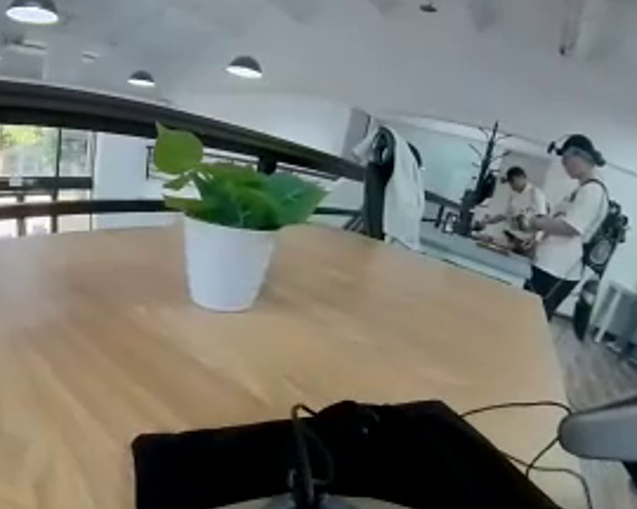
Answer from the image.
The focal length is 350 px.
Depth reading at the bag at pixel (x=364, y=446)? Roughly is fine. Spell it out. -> Twenty centimetres.
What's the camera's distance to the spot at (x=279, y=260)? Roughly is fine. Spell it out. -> Sixty-five centimetres.
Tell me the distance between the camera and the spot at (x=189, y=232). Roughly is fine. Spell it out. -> Thirty-six centimetres.
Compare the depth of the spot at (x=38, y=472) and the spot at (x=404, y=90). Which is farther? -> The spot at (x=404, y=90).
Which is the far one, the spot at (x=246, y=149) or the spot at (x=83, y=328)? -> The spot at (x=246, y=149).
